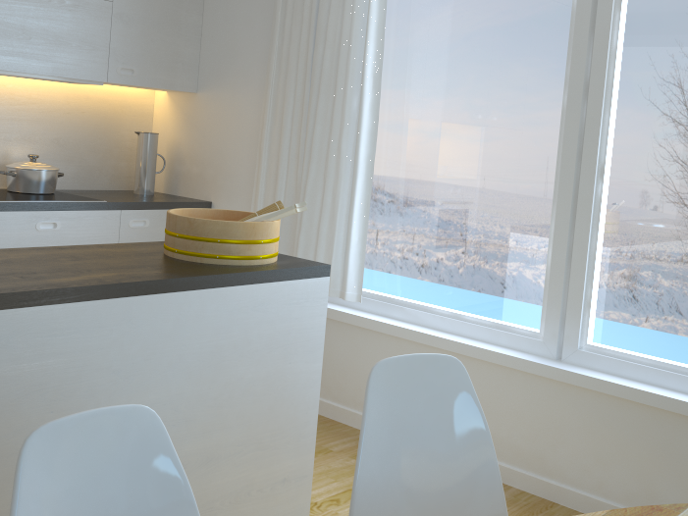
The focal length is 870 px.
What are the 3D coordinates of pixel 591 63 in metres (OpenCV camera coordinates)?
(1.00, -0.79, 3.46)

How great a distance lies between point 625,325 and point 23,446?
8.57 feet

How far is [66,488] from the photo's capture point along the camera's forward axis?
1409 mm

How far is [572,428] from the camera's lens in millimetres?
3499

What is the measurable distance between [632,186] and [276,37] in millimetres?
1951

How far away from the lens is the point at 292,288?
2.79m

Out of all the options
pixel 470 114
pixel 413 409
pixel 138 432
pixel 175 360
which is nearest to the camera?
pixel 138 432

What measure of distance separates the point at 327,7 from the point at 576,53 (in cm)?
127

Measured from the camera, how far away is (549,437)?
11.7 feet

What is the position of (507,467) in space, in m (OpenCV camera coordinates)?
(0.68, 0.86, 3.69)

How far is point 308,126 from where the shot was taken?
418cm

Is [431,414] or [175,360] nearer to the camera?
[431,414]

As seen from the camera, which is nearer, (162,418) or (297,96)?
(162,418)

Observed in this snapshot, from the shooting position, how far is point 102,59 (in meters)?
4.38

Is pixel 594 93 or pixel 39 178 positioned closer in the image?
pixel 594 93

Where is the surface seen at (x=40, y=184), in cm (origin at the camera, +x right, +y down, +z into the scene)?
(-153, -37, 435)

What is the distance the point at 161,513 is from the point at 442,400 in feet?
2.47

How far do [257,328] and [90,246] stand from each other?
63 centimetres

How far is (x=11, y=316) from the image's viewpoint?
2059 millimetres

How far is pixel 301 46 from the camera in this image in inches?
167

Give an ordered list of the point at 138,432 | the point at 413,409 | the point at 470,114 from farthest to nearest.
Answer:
the point at 470,114 > the point at 413,409 > the point at 138,432

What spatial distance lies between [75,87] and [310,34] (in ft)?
4.70

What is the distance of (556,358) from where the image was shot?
3.60m
